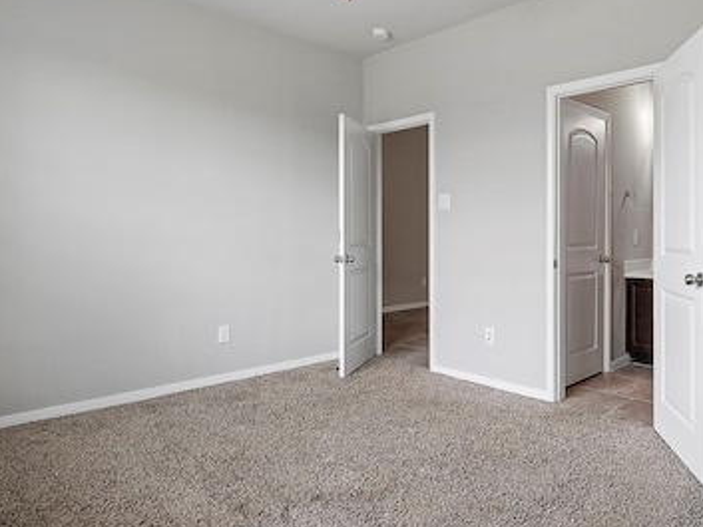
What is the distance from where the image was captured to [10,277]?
3537mm

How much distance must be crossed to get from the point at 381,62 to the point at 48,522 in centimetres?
380

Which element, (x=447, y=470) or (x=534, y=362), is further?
(x=534, y=362)

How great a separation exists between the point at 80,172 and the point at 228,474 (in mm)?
2095

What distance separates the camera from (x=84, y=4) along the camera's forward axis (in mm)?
3588

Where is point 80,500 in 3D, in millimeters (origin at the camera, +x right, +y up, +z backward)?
(-1064, -953, -2615)

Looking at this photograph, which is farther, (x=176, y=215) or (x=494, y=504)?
(x=176, y=215)

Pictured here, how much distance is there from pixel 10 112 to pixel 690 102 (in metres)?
3.67

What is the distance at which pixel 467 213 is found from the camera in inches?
156

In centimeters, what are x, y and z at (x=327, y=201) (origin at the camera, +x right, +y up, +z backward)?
(-16, 55, -475)

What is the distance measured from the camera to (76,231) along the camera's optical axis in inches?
146

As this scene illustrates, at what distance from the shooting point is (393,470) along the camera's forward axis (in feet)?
8.65

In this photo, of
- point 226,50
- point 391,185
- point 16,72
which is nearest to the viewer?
point 16,72

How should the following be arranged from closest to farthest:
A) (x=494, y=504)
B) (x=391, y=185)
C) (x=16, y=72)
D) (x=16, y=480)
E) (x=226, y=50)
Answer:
(x=494, y=504) → (x=16, y=480) → (x=16, y=72) → (x=226, y=50) → (x=391, y=185)

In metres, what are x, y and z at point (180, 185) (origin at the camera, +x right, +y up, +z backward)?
(-1.14, 0.56, -4.03)

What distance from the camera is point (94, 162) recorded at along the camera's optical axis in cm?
372

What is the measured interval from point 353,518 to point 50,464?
62.7 inches

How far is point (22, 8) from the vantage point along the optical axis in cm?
343

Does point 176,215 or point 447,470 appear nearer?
point 447,470

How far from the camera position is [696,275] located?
218cm

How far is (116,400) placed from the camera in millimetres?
3905

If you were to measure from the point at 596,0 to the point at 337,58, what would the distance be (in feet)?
7.77

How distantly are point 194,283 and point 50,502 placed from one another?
1.74 meters
